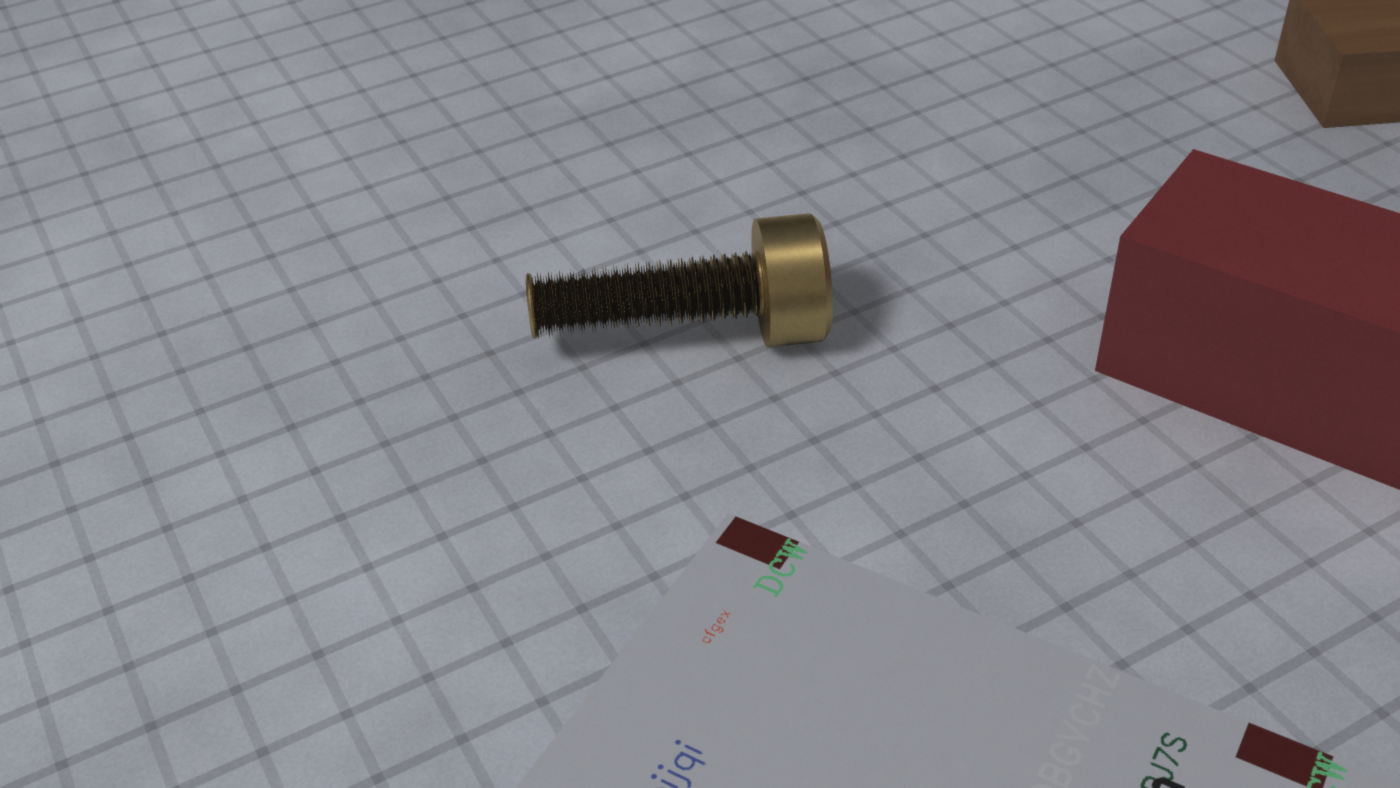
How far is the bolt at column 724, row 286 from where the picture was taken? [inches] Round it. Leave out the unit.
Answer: 14
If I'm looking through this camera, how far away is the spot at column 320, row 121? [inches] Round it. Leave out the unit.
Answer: 18
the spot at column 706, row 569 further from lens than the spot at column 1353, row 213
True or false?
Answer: False.
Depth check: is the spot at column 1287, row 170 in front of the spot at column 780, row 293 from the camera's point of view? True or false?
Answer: False.
